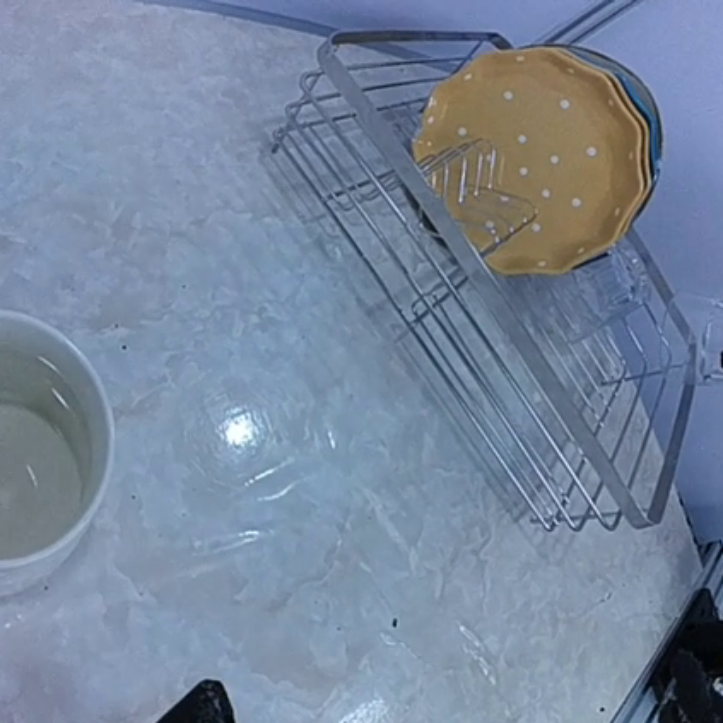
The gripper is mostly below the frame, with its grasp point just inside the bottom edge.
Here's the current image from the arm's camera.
Query: Should the TCP slide left or right to align with the cup at (2, 426)?
Result: left
Query: If the hand keeps moving straight where it points, how far until the fingertips are level with the cup at (2, 426), in inches? Just the number.
Result: 5.4
